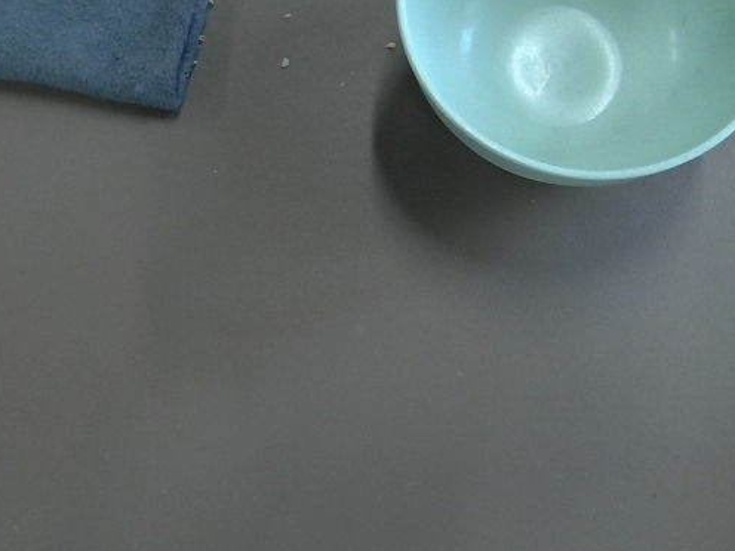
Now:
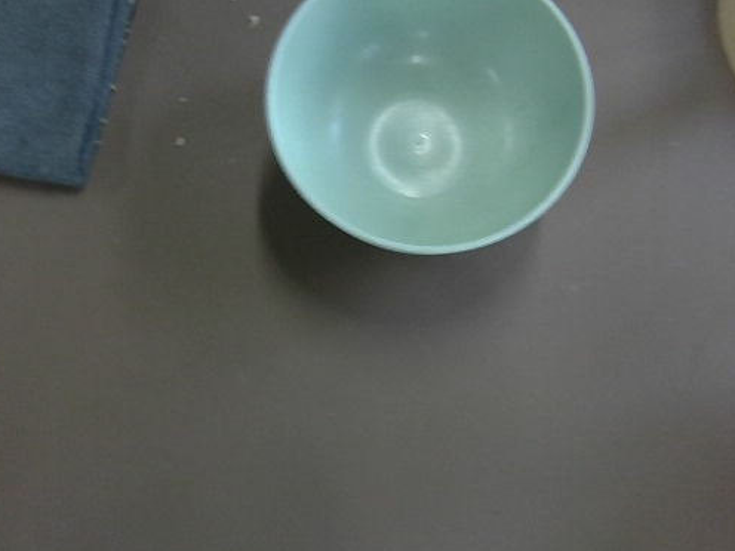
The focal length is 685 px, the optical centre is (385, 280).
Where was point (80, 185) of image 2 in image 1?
[176, 110]
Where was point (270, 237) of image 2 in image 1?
[387, 171]
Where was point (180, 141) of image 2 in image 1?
[285, 62]
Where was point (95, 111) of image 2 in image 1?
[193, 26]
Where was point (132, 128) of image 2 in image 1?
[233, 46]
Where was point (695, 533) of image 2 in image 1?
out of view
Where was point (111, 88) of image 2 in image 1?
[209, 1]
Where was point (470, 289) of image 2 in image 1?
[620, 234]
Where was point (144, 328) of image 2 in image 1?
[245, 270]
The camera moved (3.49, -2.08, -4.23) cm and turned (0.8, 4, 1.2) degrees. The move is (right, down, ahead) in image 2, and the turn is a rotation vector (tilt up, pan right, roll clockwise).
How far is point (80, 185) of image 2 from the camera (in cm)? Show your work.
Match in image 1: (176, 110)
Lens distortion: small
With the camera's turn undone = (176, 110) rotated by (-0.8, -4, -1.2) degrees = (120, 121)
Shift in y = 121 - 185 = -64 px
Pixels from centre = 121 - 280 = -159 px
Depth = (focal length × move down - pixels from centre × move ahead) / shift = (685 × (-2.08) - (-159) × (-4.23)) / (-64) = (-1424.8 - 672.57) / (-64) = -2097.37 / (-64) = 32.8 cm
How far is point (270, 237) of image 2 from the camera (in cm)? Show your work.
Match in image 1: (387, 171)
Lens distortion: small
With the camera's turn undone = (387, 171) rotated by (-0.8, -4, -1.2) degrees = (337, 181)
Shift in x = 337 - 270 = 67 px
Pixels from centre = 337 - 385 = -48 px
Depth = (focal length × move right - pixels from centre × move ahead) / shift = (685 × 3.49 - (-48) × (-4.23)) / 67 = (2390.65 - 203.04) / 67 = 2187.61 / 67 = 32.7 cm
